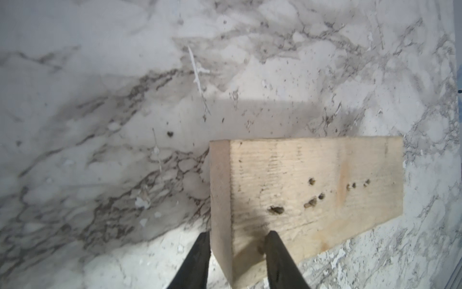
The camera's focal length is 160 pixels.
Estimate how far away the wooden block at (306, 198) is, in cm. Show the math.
Real size: about 7.1 cm
Edges: (305, 138), (308, 257)
Size in pixels = sqrt((308 - 305)^2 + (257 - 138)^2) = 119 px
Depth = focal length * real size / size in pixels = 160 * 7.1 / 119 = 9.5 cm
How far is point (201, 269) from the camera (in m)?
0.073
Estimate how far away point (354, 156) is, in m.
0.123
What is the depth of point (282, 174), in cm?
9.0
